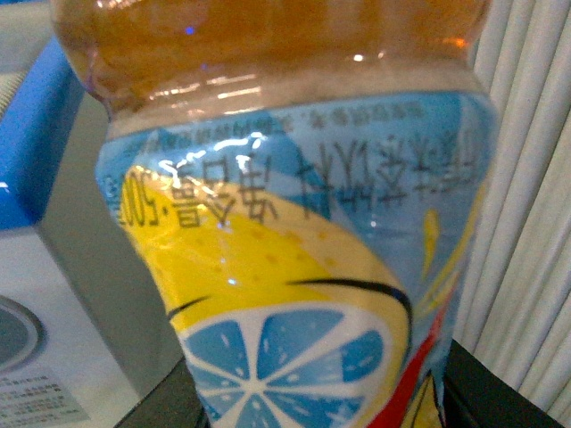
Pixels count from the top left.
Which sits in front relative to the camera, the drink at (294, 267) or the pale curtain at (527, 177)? drink
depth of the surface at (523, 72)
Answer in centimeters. 32.2
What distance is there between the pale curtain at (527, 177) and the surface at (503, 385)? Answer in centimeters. 35.1
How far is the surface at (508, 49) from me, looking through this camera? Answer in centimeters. 33.0
